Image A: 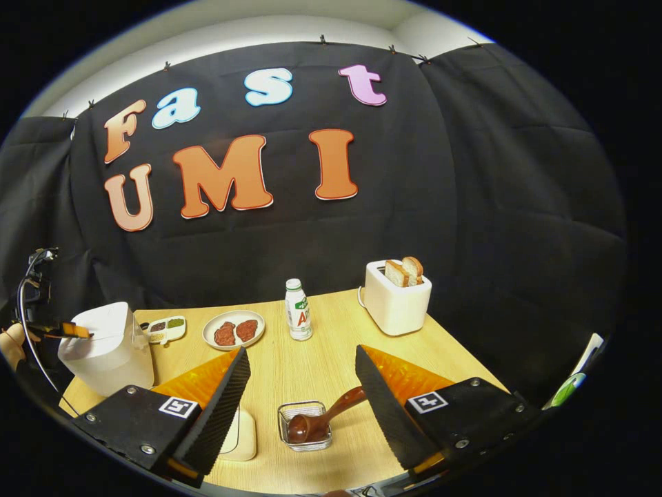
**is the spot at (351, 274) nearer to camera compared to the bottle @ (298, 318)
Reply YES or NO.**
NO

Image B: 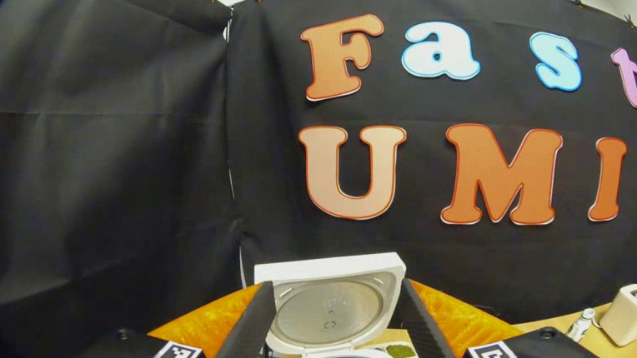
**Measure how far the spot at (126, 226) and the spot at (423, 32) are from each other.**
104.5 cm

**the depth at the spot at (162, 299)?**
57.8 cm

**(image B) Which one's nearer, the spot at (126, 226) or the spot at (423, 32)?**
the spot at (126, 226)

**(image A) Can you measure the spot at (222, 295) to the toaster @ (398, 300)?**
71.6 cm

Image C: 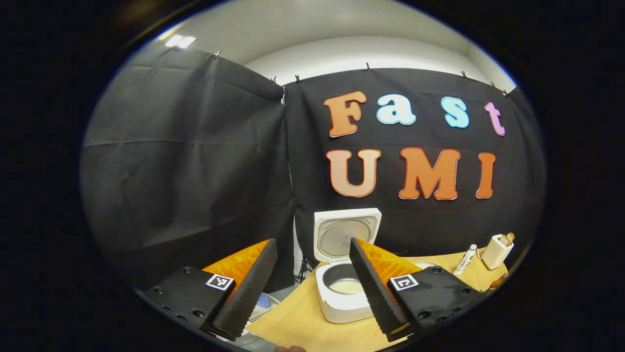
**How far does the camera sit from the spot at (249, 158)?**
77.9 cm

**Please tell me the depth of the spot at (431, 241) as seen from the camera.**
64.6 cm

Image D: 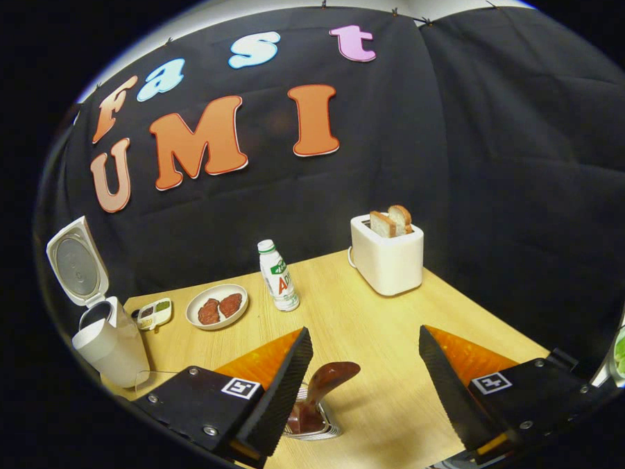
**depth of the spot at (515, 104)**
37.5 cm

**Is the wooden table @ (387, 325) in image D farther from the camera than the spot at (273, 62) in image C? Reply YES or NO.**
NO

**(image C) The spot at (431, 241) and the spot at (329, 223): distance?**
72.5 cm

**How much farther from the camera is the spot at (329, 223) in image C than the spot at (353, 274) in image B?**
11.5 cm

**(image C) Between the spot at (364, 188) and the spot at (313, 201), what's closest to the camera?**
the spot at (364, 188)

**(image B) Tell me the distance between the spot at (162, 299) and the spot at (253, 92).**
83.3 cm

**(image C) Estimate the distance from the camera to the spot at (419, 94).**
66.9 cm

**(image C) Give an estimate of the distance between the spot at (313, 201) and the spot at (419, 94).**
108.3 cm

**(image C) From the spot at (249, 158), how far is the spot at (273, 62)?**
115.6 cm

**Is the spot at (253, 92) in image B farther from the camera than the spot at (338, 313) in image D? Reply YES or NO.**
YES

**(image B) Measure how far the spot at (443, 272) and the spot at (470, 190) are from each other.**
29.0 cm

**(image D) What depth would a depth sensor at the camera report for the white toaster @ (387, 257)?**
43.4 cm

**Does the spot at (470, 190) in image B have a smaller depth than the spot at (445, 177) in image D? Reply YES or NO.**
YES

